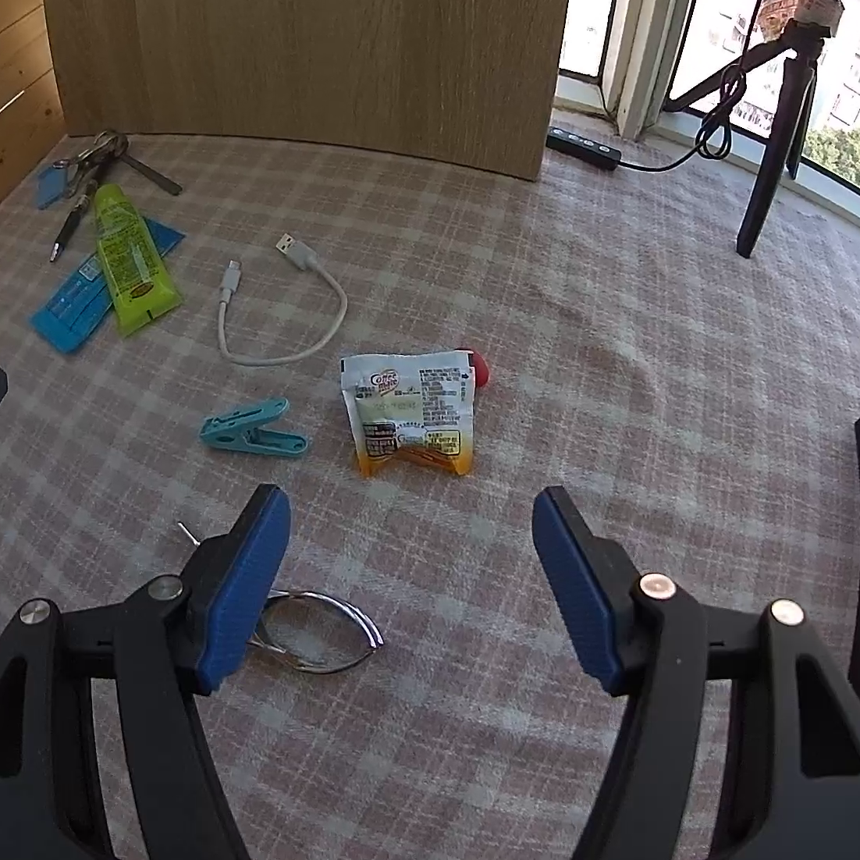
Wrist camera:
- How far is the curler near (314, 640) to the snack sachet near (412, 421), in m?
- 0.106 metres
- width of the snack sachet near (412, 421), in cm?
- 5.7 centimetres
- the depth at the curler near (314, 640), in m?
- 0.178 metres
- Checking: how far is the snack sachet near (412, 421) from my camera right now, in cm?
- 20.8 centimetres
